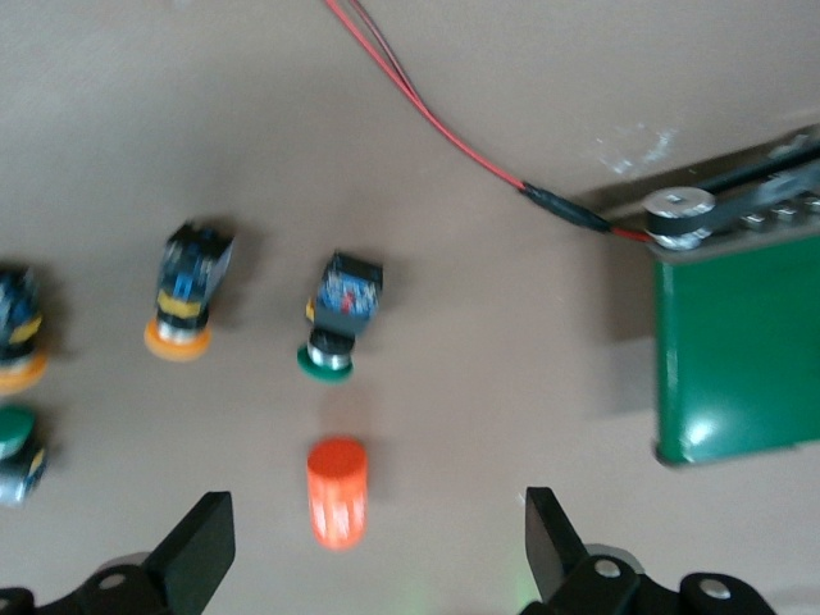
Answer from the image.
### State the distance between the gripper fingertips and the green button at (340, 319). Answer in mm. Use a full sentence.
The gap from the gripper tips to the green button at (340, 319) is around 153 mm.

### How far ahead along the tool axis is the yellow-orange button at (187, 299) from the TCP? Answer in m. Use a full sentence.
Ignoring sideways offset, the yellow-orange button at (187, 299) is ahead of the fingertips along the gripper's axis by 0.12 m.

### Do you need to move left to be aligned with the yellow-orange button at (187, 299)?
yep

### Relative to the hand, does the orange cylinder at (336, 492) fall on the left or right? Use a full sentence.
The lateral correction needed for the orange cylinder at (336, 492) is to the left.

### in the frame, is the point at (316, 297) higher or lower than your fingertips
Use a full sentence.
In the frame, the point at (316, 297) appears higher than the fingertips.

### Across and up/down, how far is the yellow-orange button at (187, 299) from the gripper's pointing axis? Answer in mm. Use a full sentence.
The alignment correction needed for the yellow-orange button at (187, 299) in the end effector's frame is 120 mm to the left and 59 mm up.

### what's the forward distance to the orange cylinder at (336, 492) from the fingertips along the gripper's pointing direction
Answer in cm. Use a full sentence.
The approach-axis offset between the TCP and the orange cylinder at (336, 492) is 19 cm.

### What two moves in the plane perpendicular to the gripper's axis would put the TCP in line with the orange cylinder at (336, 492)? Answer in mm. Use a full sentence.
Aligning the claw with the orange cylinder at (336, 492) in the tool frame takes 47 mm to the left and 87 mm down.

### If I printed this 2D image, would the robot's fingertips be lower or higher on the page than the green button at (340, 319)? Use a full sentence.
The robot's fingertips are lower in the 2D image.

